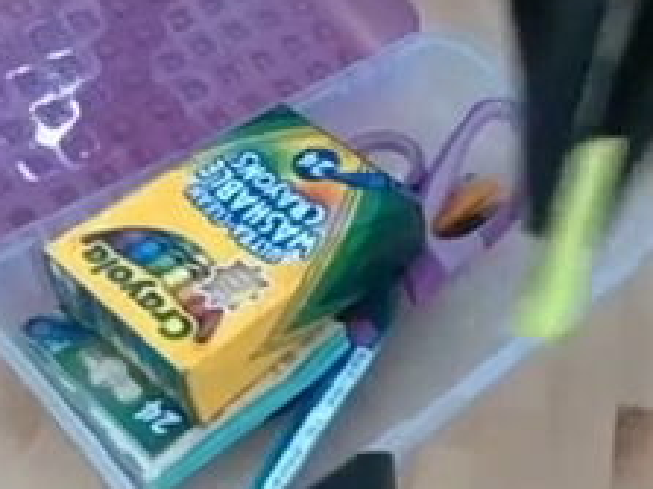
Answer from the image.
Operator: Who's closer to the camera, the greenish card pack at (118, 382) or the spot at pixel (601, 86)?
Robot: spot at pixel (601, 86)
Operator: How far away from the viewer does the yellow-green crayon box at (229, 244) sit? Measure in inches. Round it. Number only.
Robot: 12
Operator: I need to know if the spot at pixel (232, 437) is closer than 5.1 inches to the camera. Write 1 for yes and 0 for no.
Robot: 0
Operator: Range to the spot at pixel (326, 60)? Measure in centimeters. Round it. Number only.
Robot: 43
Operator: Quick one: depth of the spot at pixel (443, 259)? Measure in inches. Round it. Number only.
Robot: 13
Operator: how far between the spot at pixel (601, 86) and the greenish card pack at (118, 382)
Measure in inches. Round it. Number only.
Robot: 7
